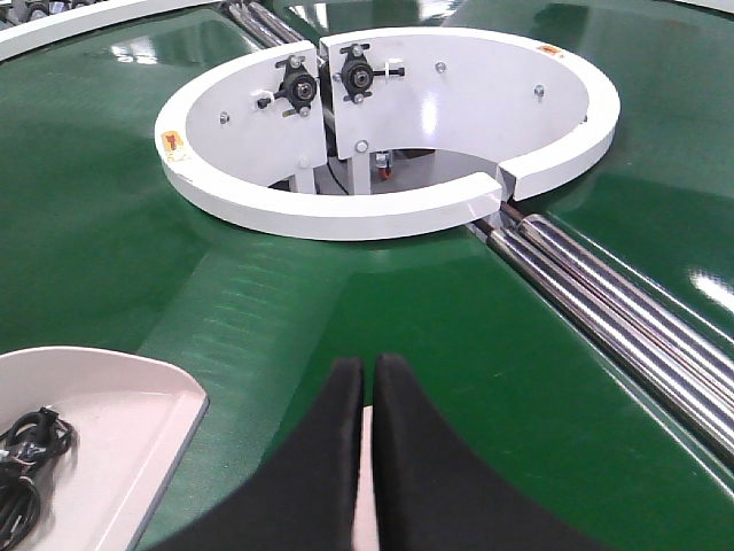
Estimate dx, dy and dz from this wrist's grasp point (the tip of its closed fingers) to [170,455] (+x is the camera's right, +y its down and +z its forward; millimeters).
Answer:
(-143, 114, 294)

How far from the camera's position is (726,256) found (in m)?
0.57

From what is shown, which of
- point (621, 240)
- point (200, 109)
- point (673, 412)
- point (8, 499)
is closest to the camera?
point (8, 499)

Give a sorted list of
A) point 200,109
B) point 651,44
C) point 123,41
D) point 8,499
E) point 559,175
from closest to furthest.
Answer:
point 8,499 → point 559,175 → point 200,109 → point 651,44 → point 123,41

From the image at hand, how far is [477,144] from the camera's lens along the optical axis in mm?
1082

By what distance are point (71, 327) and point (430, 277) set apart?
1.116 ft

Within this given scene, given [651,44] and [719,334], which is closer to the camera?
[719,334]

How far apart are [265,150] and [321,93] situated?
0.15 metres

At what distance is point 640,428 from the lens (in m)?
0.41

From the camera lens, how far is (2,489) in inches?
14.66

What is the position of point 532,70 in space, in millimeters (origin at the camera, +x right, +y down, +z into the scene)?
(273, -307, 938)

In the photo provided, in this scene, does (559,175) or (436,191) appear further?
(559,175)

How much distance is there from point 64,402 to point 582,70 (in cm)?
78.9

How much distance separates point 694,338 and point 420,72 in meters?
0.73

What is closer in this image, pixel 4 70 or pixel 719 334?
pixel 719 334

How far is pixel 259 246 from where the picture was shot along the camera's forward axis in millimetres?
607

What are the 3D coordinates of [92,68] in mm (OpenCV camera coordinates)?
(-514, -354, 1070)

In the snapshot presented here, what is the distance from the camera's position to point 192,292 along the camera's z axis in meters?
0.56

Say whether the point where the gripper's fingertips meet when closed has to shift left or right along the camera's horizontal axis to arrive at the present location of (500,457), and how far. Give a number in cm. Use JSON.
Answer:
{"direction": "right", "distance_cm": 9.5}

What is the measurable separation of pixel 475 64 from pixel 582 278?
1.935 ft

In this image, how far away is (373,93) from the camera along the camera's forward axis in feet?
3.53

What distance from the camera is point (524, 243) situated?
59.8 centimetres

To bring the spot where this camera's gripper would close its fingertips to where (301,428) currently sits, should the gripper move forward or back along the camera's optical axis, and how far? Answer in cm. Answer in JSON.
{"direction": "back", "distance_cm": 3.2}

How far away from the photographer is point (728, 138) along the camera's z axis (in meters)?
0.75

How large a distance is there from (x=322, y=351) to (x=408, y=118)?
72.5 centimetres

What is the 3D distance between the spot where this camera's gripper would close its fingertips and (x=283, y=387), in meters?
0.35

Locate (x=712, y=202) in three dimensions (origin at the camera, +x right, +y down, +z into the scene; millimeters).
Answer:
(387, -61, 639)
